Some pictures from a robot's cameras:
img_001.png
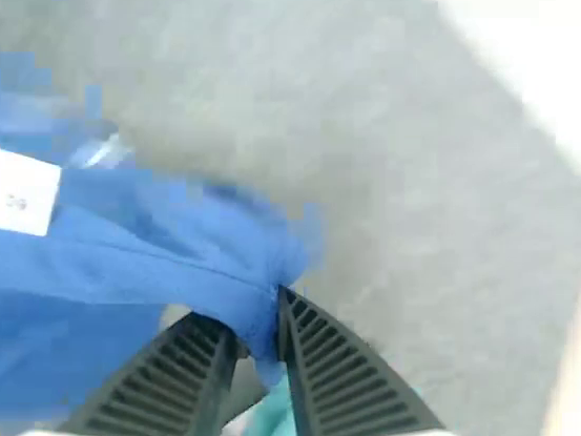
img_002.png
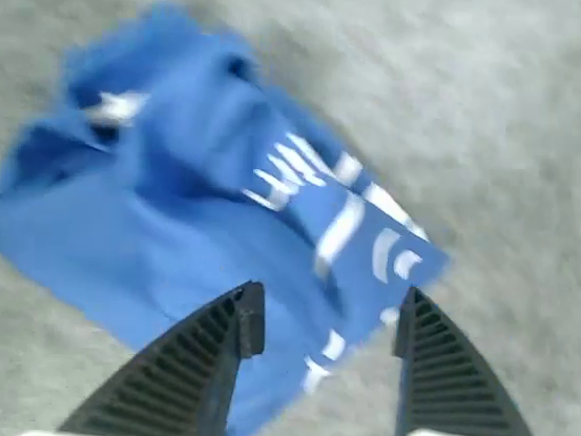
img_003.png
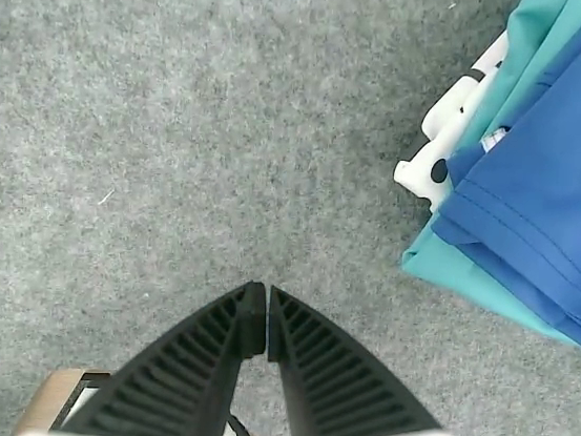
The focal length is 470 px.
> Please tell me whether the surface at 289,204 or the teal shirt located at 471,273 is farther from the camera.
The surface at 289,204
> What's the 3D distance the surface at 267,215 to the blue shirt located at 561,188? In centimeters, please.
Roughly 13.1 cm
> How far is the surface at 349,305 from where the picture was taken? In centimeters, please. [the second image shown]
Roughly 20.9 cm
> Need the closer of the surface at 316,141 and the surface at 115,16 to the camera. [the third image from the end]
The surface at 115,16
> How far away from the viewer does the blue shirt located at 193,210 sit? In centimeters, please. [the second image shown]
Roughly 19.0 cm
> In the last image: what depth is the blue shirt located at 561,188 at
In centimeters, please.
Roughly 18.0 cm
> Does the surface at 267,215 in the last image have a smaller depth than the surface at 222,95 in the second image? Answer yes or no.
No
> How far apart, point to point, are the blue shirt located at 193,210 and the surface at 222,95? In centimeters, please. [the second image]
Roughly 4.7 cm
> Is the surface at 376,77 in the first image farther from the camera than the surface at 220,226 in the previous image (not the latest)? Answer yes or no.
Yes
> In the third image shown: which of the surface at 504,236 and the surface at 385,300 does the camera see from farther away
The surface at 385,300
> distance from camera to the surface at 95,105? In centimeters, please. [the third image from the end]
Roughly 25.0 cm
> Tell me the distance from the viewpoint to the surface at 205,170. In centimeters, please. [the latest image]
Roughly 23.4 cm
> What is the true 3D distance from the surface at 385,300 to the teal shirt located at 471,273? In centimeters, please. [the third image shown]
Roughly 5.9 cm
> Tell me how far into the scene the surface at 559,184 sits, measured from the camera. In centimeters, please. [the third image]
Roughly 18.0 cm
